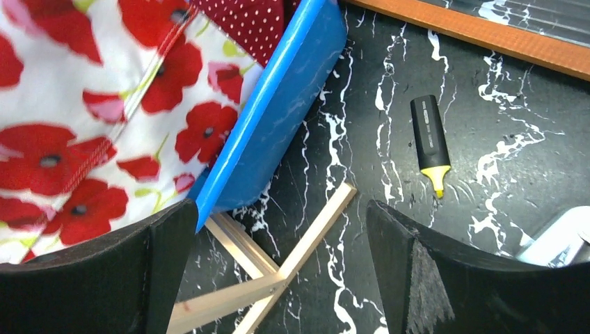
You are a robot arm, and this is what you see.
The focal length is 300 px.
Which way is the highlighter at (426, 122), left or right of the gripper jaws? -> right
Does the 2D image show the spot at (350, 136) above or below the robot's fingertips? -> Above
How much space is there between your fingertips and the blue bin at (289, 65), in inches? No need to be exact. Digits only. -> 6
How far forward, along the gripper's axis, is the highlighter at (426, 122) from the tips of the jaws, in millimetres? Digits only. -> 139
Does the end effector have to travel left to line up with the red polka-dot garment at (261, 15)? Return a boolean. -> True
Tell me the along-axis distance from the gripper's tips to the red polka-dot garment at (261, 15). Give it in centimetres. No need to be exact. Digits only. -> 20
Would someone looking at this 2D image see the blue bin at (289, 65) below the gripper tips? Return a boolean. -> False
